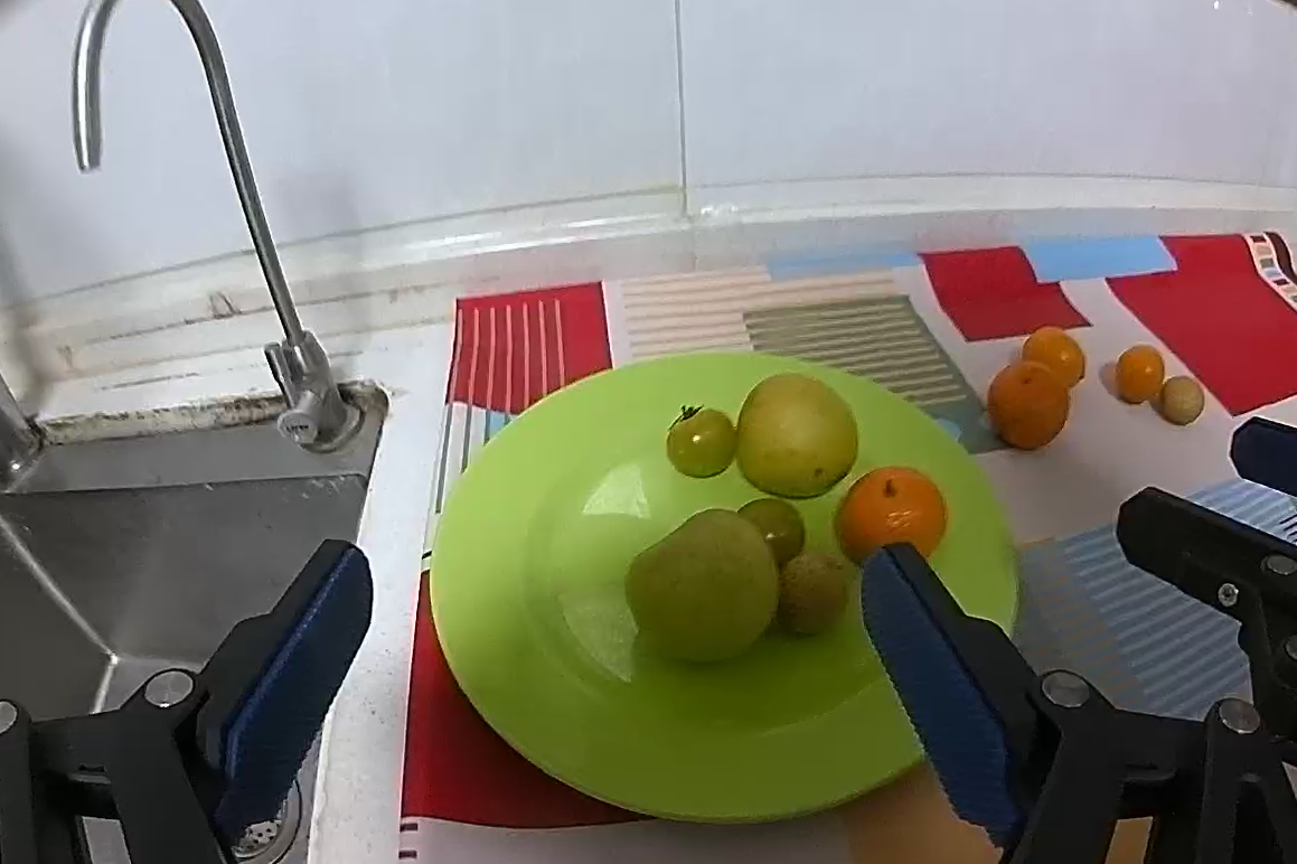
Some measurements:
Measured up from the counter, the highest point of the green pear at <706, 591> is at 2 inches.
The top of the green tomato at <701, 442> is 1 inch above the counter.
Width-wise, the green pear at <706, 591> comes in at 2 inches.
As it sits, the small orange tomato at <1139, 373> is 1 inch tall.
